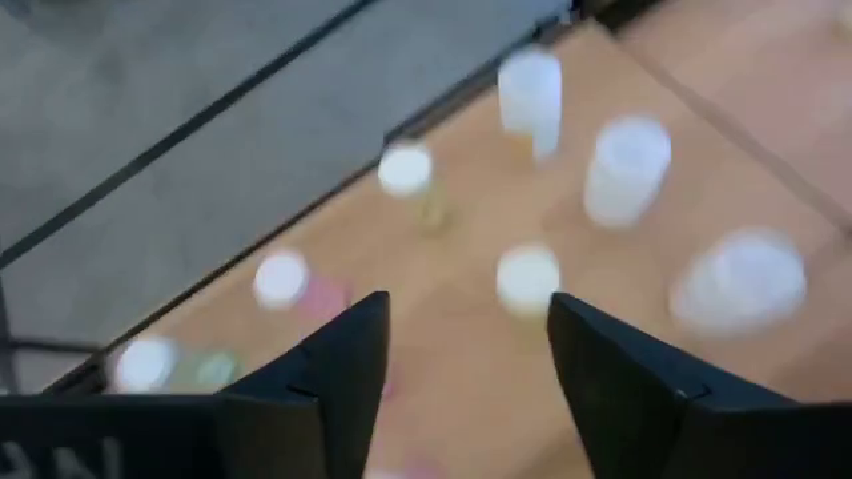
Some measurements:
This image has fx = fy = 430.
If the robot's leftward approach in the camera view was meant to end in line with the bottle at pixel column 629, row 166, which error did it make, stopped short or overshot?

overshot

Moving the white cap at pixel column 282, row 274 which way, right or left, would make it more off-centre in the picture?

left

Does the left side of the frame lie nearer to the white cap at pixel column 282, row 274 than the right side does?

yes

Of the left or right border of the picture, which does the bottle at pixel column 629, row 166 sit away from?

left

